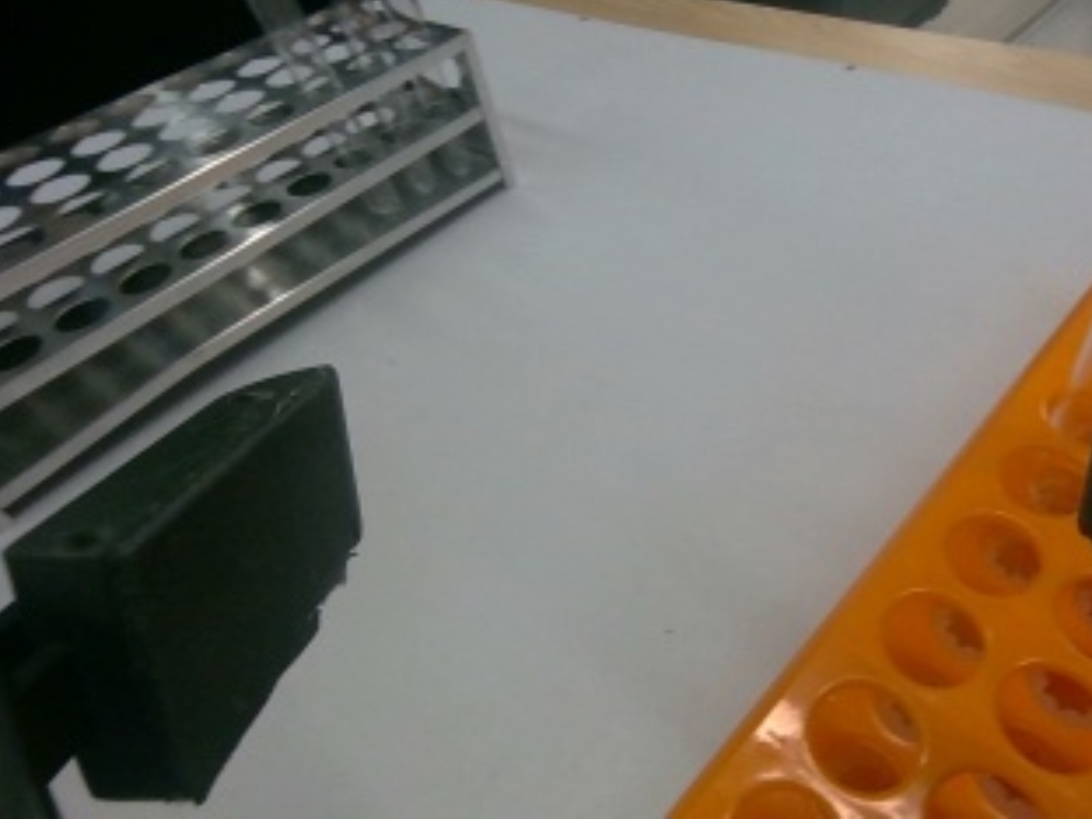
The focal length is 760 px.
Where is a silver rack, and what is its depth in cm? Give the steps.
Position in the image: (362, 169)
Opposite edges: (98, 114), (247, 334)
Span in the image = √((247 − 98)² + (334 − 114)²) = 266 px
Real span ≈ 10.6 cm
Depth = focal length × real span / span in the image = 760 × 10.6 / 266 = 30.3 cm
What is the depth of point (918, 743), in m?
0.126
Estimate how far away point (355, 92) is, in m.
0.289
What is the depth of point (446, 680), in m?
0.196
